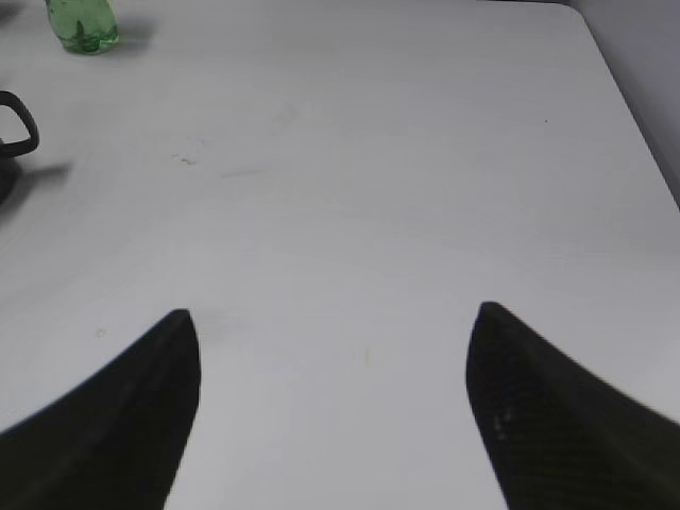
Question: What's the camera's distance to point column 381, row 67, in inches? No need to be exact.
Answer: 21 in

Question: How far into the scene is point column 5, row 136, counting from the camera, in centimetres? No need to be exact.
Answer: 45 cm

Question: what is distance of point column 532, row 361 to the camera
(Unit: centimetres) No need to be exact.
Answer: 9 cm

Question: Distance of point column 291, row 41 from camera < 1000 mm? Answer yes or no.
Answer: Yes

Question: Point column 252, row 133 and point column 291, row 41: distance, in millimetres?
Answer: 147 mm

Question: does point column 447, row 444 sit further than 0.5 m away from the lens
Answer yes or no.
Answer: No

